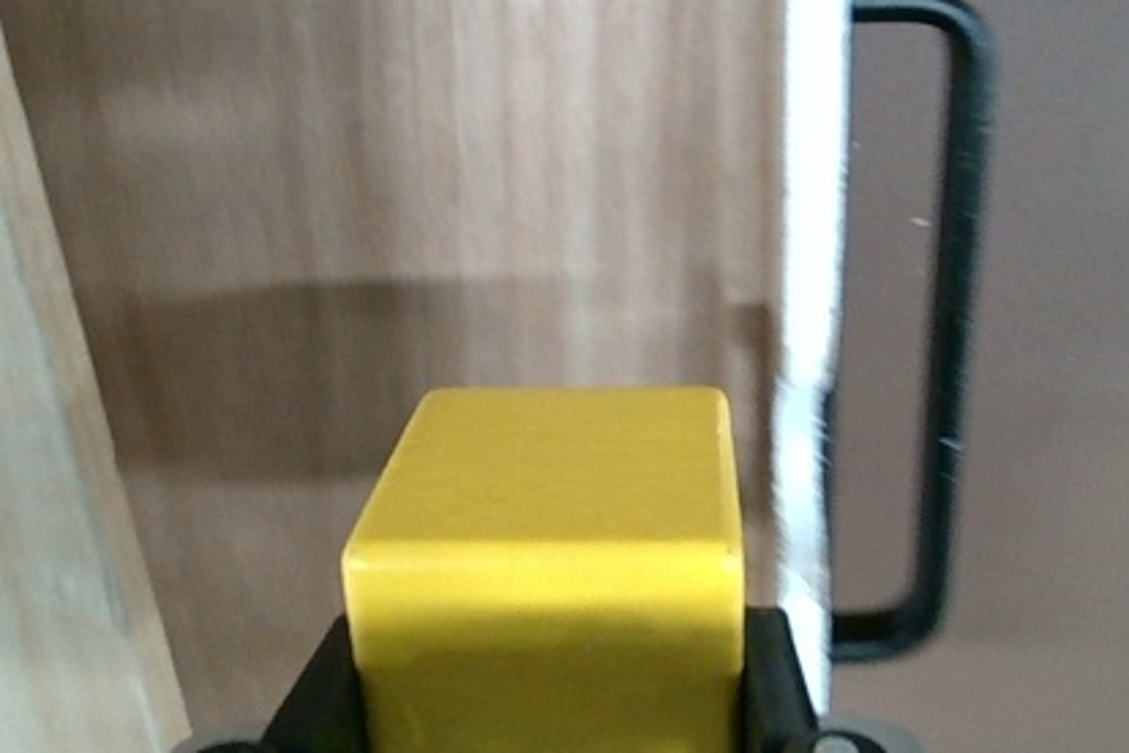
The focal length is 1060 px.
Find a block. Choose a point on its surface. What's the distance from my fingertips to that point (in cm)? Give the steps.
Where the fingertips would meet: pixel (559, 658), depth ≈ 16.4 cm
Block: pixel (546, 617), depth ≈ 12.8 cm
Forward = object depth − fingertip depth = 12.8 − 16.4 = -3.6 cm
Right of the fingertips ≈ 0.1 cm
Down from the fingertips ≈ -1.8 cm
Straight-line distance = √(forward² + right² + down²) = √((-3.6)² + 0.1² + (-1.8)²) = 4.0 cm
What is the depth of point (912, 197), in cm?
37.3
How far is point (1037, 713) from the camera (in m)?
0.461
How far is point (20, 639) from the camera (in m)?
0.228
